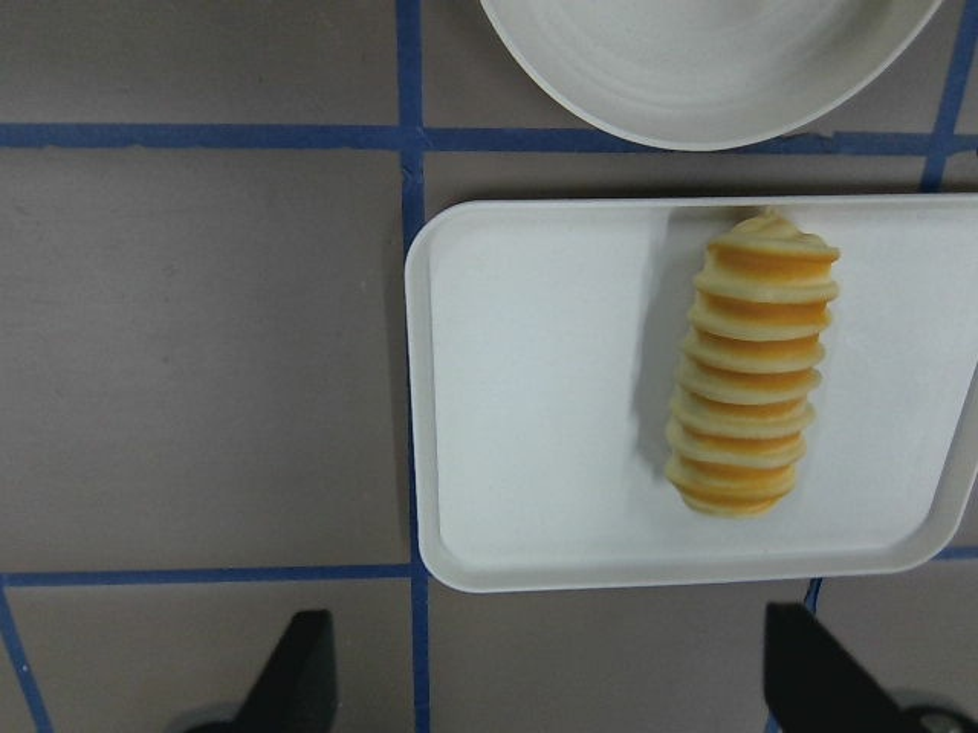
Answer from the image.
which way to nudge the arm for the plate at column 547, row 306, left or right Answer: right
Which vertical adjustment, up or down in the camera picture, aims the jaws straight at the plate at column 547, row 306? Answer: up
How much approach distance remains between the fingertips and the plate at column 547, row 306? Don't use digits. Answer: eight inches
